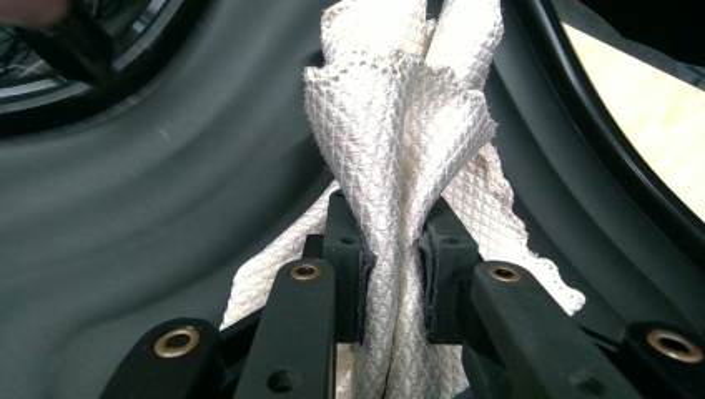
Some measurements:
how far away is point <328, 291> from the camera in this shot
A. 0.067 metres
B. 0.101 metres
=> A.
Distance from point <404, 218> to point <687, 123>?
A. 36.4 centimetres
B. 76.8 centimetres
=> A.
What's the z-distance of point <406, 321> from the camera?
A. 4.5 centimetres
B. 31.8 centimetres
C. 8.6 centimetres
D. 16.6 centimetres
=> C.
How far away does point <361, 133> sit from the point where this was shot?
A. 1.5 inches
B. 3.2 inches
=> B.
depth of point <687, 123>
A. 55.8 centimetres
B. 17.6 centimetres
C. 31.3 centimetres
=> C.
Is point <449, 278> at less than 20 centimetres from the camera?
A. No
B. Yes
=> B.
